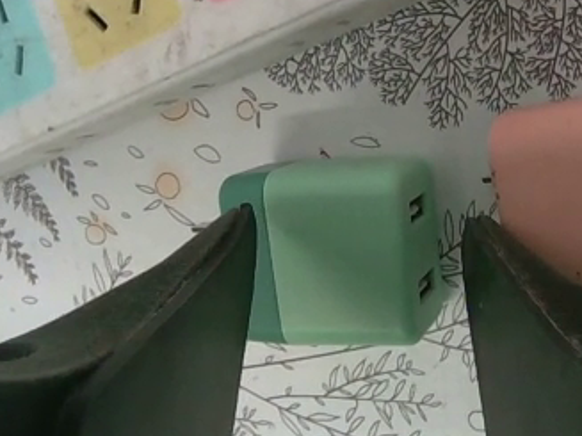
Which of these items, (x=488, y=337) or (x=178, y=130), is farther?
(x=178, y=130)

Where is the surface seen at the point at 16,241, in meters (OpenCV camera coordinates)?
(-0.090, 0.007, 0.245)

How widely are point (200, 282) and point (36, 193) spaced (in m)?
0.15

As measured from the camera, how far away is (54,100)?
18.0 cm

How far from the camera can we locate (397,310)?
0.497 feet

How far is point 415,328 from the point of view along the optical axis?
6.06 inches

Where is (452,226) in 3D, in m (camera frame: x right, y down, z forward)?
(0.039, 0.002, 0.168)

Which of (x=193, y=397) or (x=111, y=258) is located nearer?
(x=193, y=397)

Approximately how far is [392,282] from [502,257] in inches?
1.56

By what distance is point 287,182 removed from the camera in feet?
0.52

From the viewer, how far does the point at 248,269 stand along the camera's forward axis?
142 mm

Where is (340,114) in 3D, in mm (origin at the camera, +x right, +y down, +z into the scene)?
(13, -26, 175)

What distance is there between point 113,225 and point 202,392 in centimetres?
12.5

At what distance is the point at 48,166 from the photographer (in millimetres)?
230

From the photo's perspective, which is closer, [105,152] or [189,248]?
[189,248]

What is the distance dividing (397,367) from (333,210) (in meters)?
0.05

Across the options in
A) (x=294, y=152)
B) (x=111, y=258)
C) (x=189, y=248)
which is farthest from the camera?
(x=111, y=258)

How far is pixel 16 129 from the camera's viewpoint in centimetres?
18.9

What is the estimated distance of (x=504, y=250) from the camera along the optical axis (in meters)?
0.12

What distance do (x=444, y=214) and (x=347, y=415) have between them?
0.211 feet

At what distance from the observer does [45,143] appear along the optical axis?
189mm

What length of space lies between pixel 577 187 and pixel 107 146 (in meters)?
0.14

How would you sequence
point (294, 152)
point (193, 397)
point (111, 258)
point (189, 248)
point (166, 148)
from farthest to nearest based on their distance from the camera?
point (111, 258) > point (166, 148) > point (294, 152) > point (189, 248) > point (193, 397)
